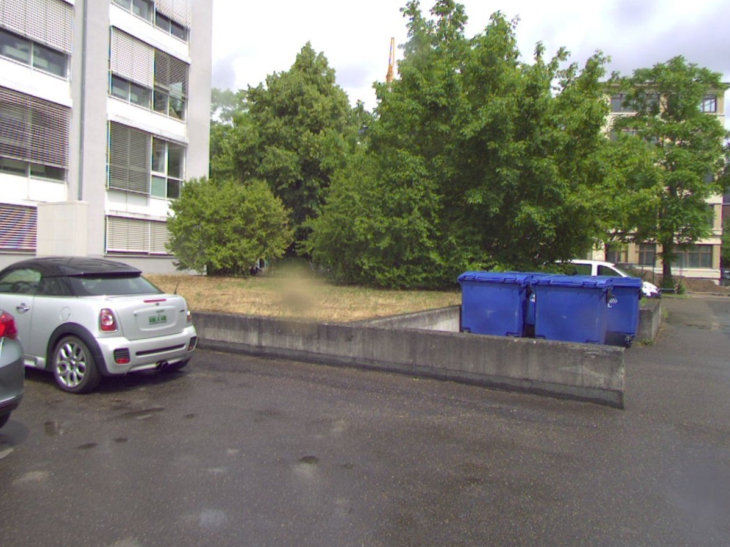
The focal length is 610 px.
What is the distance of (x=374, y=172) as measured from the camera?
16.4 meters

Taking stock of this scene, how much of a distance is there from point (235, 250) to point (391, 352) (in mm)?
11997

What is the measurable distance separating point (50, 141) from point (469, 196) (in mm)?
12214

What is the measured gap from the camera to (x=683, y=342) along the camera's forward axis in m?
13.1

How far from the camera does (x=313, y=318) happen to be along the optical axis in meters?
8.27

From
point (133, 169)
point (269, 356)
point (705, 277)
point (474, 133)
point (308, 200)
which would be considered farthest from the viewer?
point (705, 277)

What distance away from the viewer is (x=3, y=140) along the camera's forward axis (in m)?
15.7

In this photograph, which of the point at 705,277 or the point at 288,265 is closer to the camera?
the point at 288,265

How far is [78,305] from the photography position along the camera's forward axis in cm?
622

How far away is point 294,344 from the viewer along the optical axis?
7917 mm

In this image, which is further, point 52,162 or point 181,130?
point 181,130

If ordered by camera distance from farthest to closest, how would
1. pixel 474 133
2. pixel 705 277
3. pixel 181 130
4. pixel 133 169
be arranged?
pixel 705 277 > pixel 181 130 > pixel 133 169 > pixel 474 133

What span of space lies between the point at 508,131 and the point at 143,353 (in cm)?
1124

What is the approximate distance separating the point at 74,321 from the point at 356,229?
10.4 m

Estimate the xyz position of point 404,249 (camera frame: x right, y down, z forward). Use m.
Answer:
(0.99, -0.61, 16.10)

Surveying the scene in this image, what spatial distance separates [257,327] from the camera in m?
8.17

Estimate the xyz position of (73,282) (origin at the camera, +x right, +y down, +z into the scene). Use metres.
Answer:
(-3.28, 0.10, 6.51)

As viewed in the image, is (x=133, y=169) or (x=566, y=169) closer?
(x=566, y=169)

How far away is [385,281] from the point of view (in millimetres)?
16049

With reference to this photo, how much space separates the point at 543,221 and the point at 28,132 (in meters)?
14.3

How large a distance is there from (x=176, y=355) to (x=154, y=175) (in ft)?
55.3

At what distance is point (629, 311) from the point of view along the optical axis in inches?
477

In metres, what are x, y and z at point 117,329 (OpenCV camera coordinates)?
(-2.64, 0.58, 6.22)
